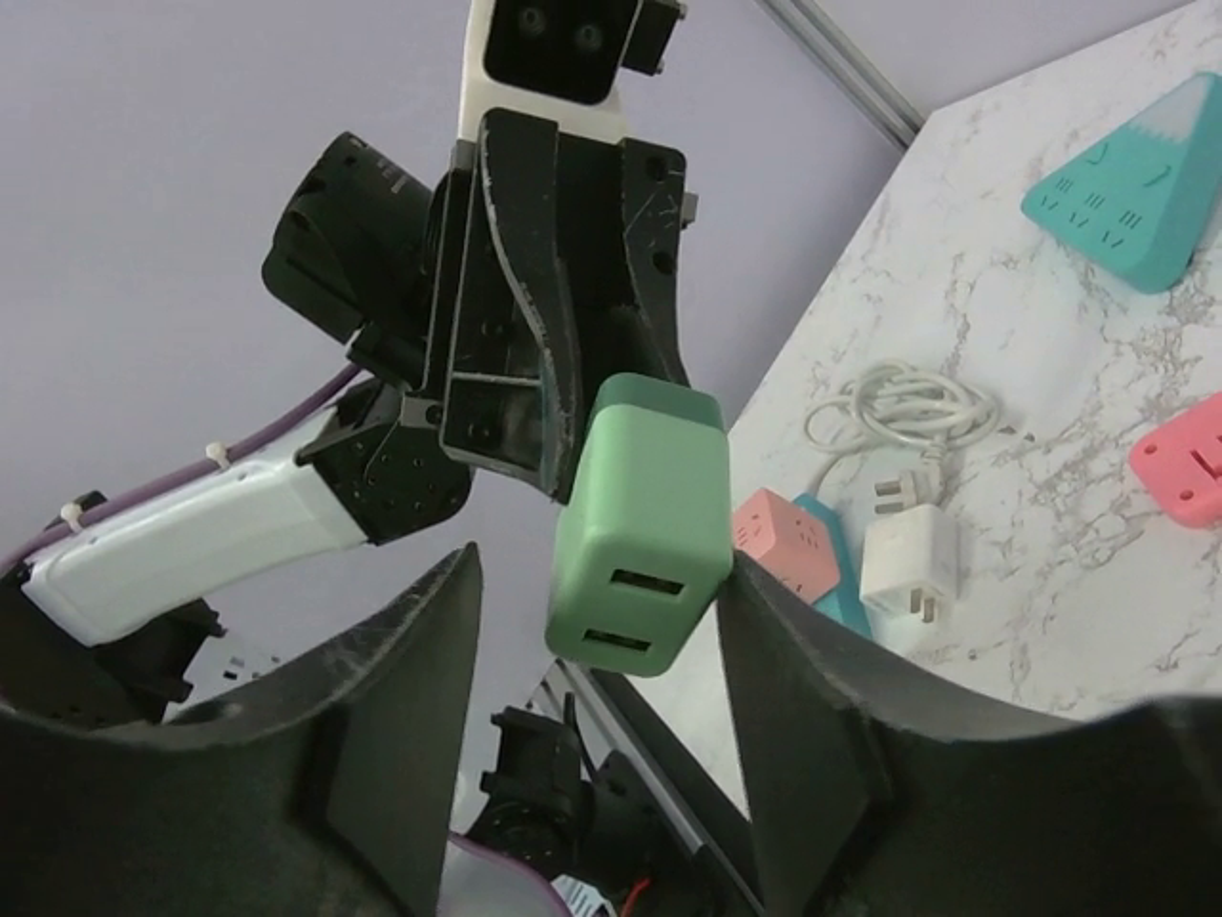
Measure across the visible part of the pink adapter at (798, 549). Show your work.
True span: about 8.0 cm
Edges: (742, 506), (839, 581)
Span in pixels = sqrt((839 - 742)^2 + (581 - 506)^2) = 123 px
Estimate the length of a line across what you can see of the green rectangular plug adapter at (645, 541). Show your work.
True span: about 5.6 cm
Edges: (613, 669), (684, 388)
Span in pixels = sqrt((684 - 613)^2 + (669 - 388)^2) = 290 px
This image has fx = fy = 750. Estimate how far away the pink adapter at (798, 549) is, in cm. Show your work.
Distance from the camera = focal length * true span / span in pixels = 750 * 8.0 / 123 = 48.8 cm
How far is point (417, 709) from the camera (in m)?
0.09
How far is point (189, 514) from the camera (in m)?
0.35
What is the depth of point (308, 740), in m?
0.06
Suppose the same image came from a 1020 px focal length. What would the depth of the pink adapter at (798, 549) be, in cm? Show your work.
Distance from the camera = focal length * true span / span in pixels = 1020 * 8.0 / 123 = 66.3 cm
